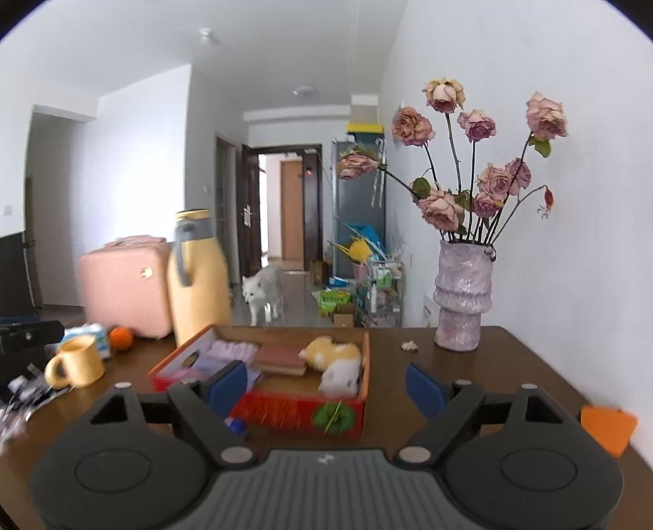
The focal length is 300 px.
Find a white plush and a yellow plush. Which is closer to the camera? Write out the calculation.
White plush: pixel (338, 378), depth ≈ 47.2 cm
Yellow plush: pixel (320, 354), depth ≈ 53.3 cm
Compare the depths: 47.2 < 53.3
Answer: white plush
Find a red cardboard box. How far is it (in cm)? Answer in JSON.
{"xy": [280, 402], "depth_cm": 37.8}
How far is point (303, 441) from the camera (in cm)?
38.0
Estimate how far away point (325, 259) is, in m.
4.518
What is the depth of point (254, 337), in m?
0.608
